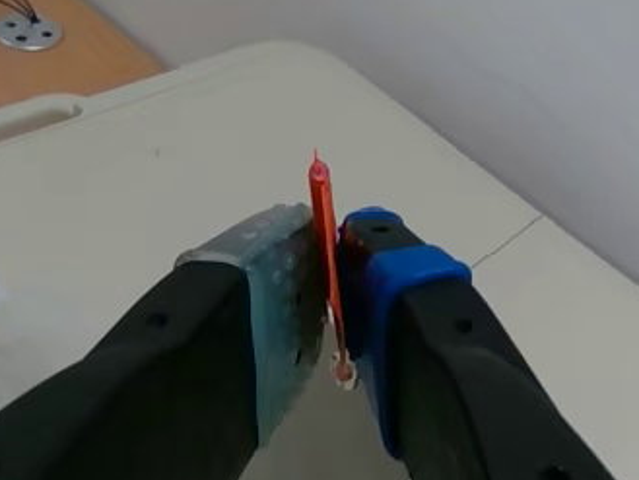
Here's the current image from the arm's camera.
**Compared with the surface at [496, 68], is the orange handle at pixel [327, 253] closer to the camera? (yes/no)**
yes

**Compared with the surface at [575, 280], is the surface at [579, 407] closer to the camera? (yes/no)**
yes

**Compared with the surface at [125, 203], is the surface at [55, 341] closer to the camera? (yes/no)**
yes

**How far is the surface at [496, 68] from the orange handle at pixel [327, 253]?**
That's roughly 553 mm.

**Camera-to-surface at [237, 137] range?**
Its depth is about 568 mm.

